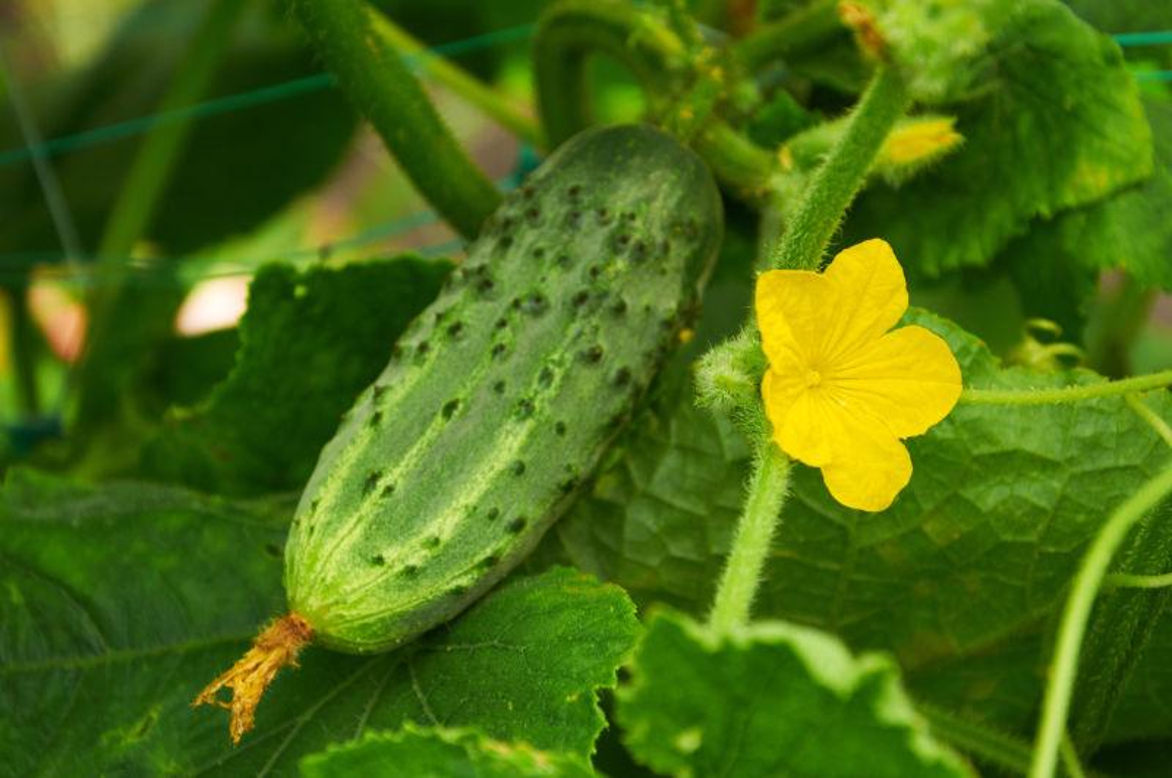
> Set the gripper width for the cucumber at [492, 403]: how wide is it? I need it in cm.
My estimate is 4.0 centimetres.
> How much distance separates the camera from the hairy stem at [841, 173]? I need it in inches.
Maybe 14.6 inches.
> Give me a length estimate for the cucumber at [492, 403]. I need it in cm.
Roughly 12.9 centimetres at its longest.
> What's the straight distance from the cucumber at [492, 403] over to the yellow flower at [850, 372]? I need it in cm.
approx 7.0 centimetres
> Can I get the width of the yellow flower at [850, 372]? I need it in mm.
roughly 38 millimetres
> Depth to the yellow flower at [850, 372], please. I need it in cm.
It's 35.6 centimetres away.
